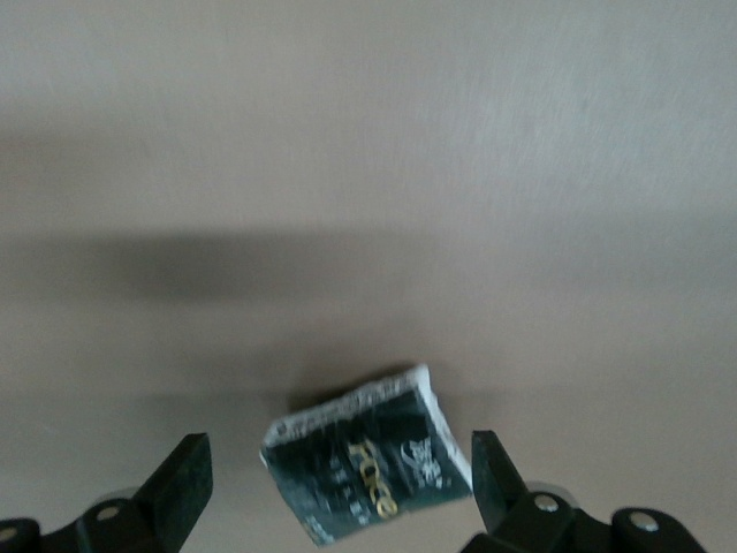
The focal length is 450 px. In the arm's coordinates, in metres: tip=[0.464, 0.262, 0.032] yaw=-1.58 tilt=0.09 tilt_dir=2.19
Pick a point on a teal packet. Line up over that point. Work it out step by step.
Teal packet: pixel (354, 461)
Spot straight below the gripper: (344, 431)
Gap right in the image ≈ 0.003 m
Gap up in the image ≈ -0.012 m
Image right, in the arm's axes = (cos(yaw), sin(yaw)) = (cos(-1.58), sin(-1.58)) = (-0.009, -1.000)
Image up, in the arm's axes = (-sin(yaw), cos(yaw)) = (1.000, -0.009)
Move = gap right · image right + gap up · image up = 0.003 · (-0.009, -1.000) + (-0.012) · (1.000, -0.009) = (-0.012, -0.003) m
Goal = tip + move = (0.464, 0.262) + (-0.012, -0.003) = (0.452, 0.259) m
Length of the move = √((-0.012)² + (-0.003)²) = 0.012 m
Lined up to begin with (within 0.02 m)? 0.012 < 0.02, so yes
